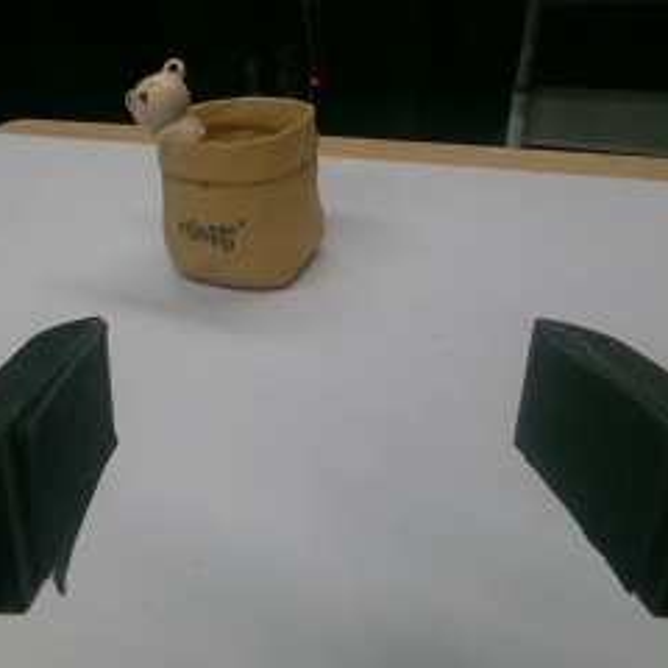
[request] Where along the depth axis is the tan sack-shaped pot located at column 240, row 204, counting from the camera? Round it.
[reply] It's 28 centimeters away.
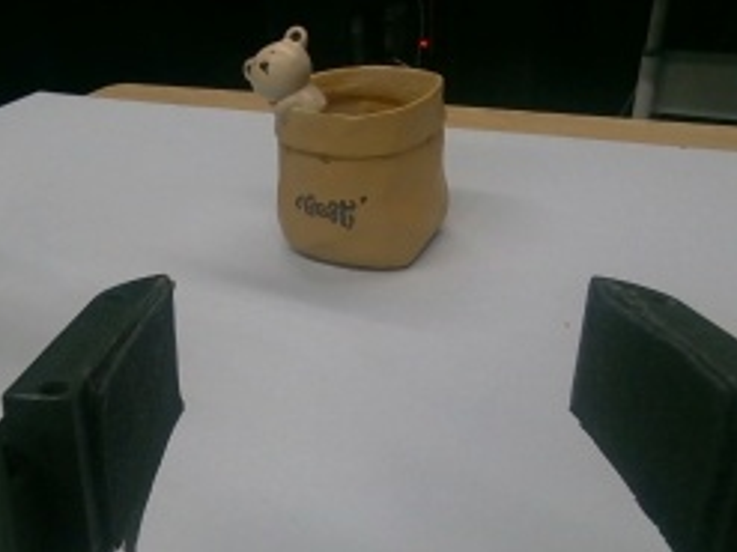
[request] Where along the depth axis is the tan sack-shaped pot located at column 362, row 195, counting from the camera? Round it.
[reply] It's 28 centimeters away.
